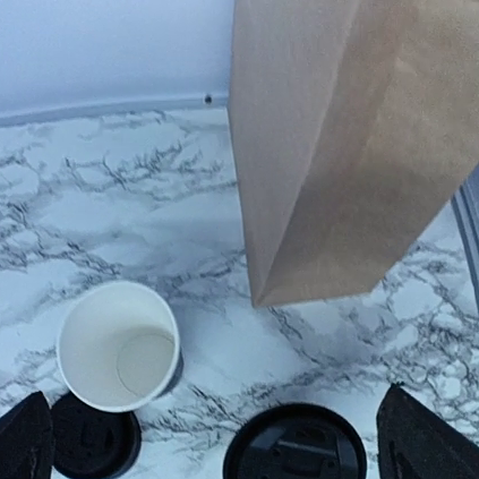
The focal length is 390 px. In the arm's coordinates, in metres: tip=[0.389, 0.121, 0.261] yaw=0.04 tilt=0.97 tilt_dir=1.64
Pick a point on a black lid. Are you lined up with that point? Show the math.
Black lid: at (297, 450)
Spot straight below the gripper: (229, 420)
Error right in the picture ~ 0.040 m
Error up in the picture ~ -0.021 m
Picture right, in the arm's axes = (cos(yaw), sin(yaw)) = (cos(0.04), sin(0.04)) = (0.999, 0.040)
Picture up, in the arm's axes = (-sin(yaw), cos(yaw)) = (-0.040, 0.999)
Move = error right * picture right + error up * picture up = 0.040 * (0.999, 0.040) + (-0.021) * (-0.040, 0.999) = (0.041, -0.019) m
New position = tip + move = (0.389, 0.121) + (0.041, -0.019) = (0.430, 0.102) m
Distance to move = sqrt(0.041**2 + (-0.019)**2) = 0.045 m
Lined up (within 0.02 m)? 0.045 >= 0.02, so no
